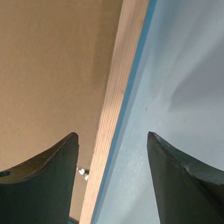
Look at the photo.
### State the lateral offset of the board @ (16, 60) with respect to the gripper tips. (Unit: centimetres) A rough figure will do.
Maybe 9 cm left.

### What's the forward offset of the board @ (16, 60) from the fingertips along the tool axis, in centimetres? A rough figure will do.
7 cm ahead.

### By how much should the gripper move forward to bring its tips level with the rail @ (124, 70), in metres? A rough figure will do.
Around 0.03 m forward.

